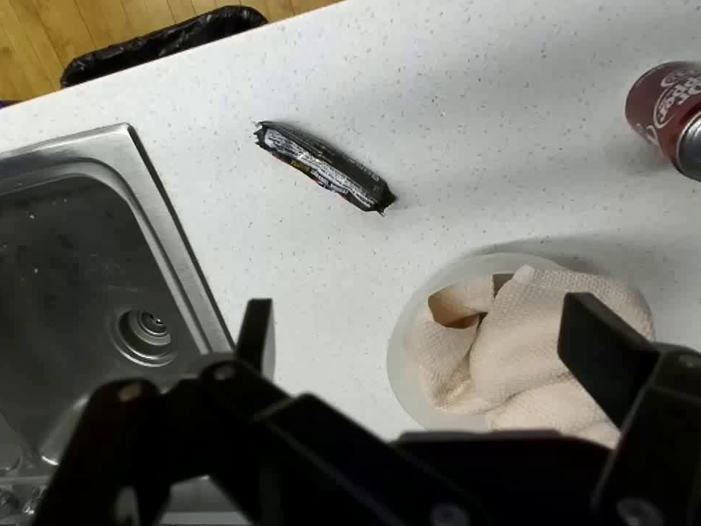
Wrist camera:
Question: Say the depth of the bowl at (x=403, y=365).
Answer: 18.1 inches.

Question: What's the z-distance of the towel at (x=524, y=336) from the camera?
Answer: I'd say 16.9 inches.

Question: between the spot at (x=693, y=65) and the spot at (x=382, y=248) which is further from camera
Answer: The spot at (x=382, y=248).

Question: distance camera the spot at (x=480, y=180)
Answer: 18.4 inches from the camera.

Question: Camera distance of the spot at (x=637, y=213)?
Answer: Roughly 18.2 inches from the viewpoint.

Question: Please report the distance between the lens and the spot at (x=402, y=213).
Answer: Close to 19.3 inches.

Question: What's the depth to the spot at (x=396, y=188)?
Answer: Approximately 18.9 inches.

Question: What distance is there between the towel at (x=524, y=336) and the bowl at (x=403, y=365)?
Answer: It comes to 4.0 inches.

